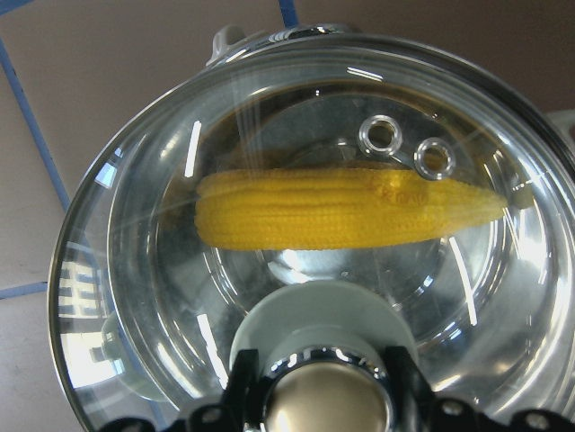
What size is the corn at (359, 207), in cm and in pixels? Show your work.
Real size: about 16.7 cm
Endpoints: (196, 210), (504, 206)
Size in the image = sqrt((504 - 196)^2 + (210 - 206)^2) = 308 px
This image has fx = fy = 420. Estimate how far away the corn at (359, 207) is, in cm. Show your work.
Distance from the camera = focal length * real size / size in the image = 420 * 16.7 / 308 = 22.8 cm
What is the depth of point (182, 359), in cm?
24.3
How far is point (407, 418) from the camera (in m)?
0.129
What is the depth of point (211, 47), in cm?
31.0
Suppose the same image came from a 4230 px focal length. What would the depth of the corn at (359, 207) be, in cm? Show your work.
Distance from the camera = focal length * real size / size in the image = 4230 * 16.7 / 308 = 229.4 cm
